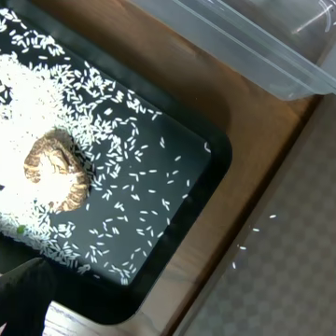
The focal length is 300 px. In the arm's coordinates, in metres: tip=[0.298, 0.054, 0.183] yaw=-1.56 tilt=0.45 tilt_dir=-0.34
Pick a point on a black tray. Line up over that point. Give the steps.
Black tray: at (215, 173)
Going straight down, the gripper lands at: (163, 197)
Error right in the image ≈ 0.047 m
Error up in the image ≈ 0.023 m
Image right, in the arm's axes = (cos(yaw), sin(yaw)) = (cos(-1.56), sin(-1.56)) = (0.011, -1.000)
Image up, in the arm's axes = (-sin(yaw), cos(yaw)) = (1.000, 0.011)
Move = error right · image right + error up · image up = 0.047 · (0.011, -1.000) + 0.023 · (1.000, 0.011) = (0.024, -0.047) m
Goal = tip + move = (0.298, 0.054) + (0.024, -0.047) = (0.322, 0.007) m
Distance to move = √(0.024² + (-0.047)²) = 0.053 m
Already lined up (within 0.02 m)? 0.053 ≥ 0.02, so no
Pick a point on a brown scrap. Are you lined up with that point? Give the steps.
Brown scrap: at (58, 170)
Going straight down, the gripper lands at: (163, 197)
Error right in the image ≈ -0.086 m
Error up in the image ≈ 0.026 m
Image right, in the arm's axes = (cos(yaw), sin(yaw)) = (cos(-1.56), sin(-1.56)) = (0.011, -1.000)
Image up, in the arm's axes = (-sin(yaw), cos(yaw)) = (1.000, 0.011)
Move = error right · image right + error up · image up = -0.086 · (0.011, -1.000) + 0.026 · (1.000, 0.011) = (0.025, 0.086) m
Goal = tip + move = (0.298, 0.054) + (0.025, 0.086) = (0.323, 0.140) m
Distance to move = √(0.025² + 0.086²) = 0.090 m
Lined up (within 0.02 m)? 0.090 ≥ 0.02, so no
